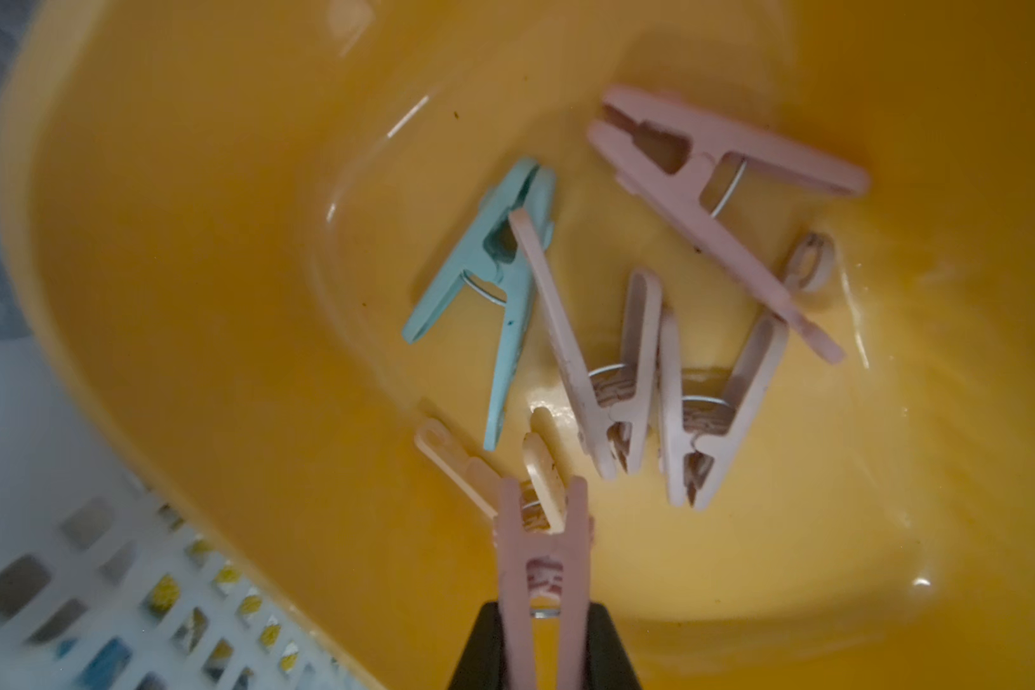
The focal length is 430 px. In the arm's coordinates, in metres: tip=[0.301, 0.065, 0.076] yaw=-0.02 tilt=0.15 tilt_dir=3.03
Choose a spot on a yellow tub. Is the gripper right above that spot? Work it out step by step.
Yellow tub: at (234, 265)
Going straight down, the gripper lands at: (580, 466)
Offset right in the picture ~ -0.082 m
Offset up in the picture ~ 0.065 m
Picture right, in the arm's axes = (cos(yaw), sin(yaw)) = (cos(-0.02), sin(-0.02)) = (1.000, -0.020)
Picture up, in the arm's axes = (-sin(yaw), cos(yaw)) = (0.020, 1.000)
Move = offset right * picture right + offset up * picture up = -0.082 * (1.000, -0.020) + 0.065 * (0.020, 1.000) = (-0.081, 0.067) m
Goal = tip + move = (0.301, 0.065) + (-0.081, 0.067) = (0.220, 0.132) m
Length of the move = sqrt((-0.081)**2 + 0.067**2) = 0.105 m
Lined up (within 0.02 m)? 0.105 >= 0.02, so no
